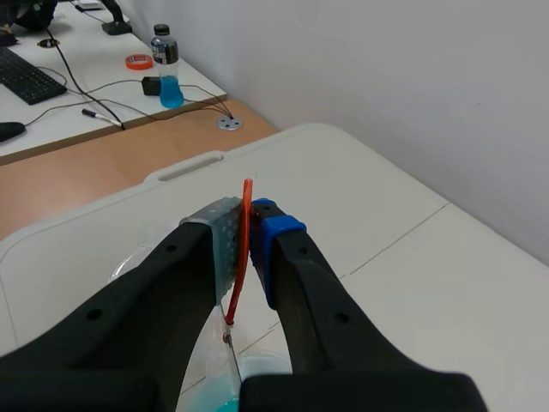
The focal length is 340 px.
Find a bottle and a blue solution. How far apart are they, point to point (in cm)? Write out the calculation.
Bottle: pixel (165, 46), depth ~ 86.9 cm
Blue solution: pixel (170, 92), depth ~ 97.6 cm
Difference across the image ~ 8.7 cm
Depth difference = 97.6 - 86.9 = 10.7 cm
Total distance = sqrt(difference across the image**2 + depth difference**2) = sqrt(8.7**2 + 10.7**2) = 13.8 cm
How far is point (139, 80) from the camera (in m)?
1.087
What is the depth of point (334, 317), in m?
0.066
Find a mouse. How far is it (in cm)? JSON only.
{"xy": [14, 128], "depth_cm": 83.4}
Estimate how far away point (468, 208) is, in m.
0.620
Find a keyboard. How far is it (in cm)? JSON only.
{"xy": [26, 81], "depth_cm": 99.9}
